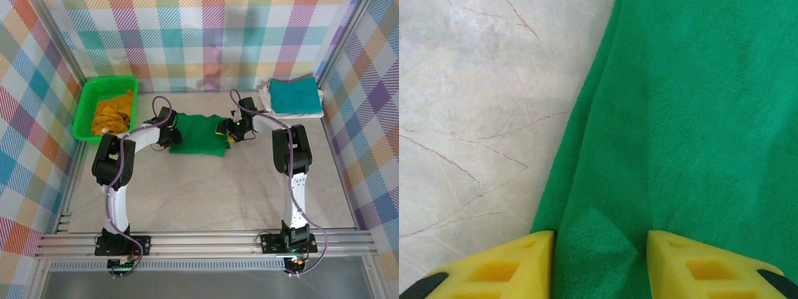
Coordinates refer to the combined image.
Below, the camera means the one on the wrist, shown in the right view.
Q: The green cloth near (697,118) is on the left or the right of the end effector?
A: right
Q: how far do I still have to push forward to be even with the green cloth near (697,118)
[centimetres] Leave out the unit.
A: 2.3
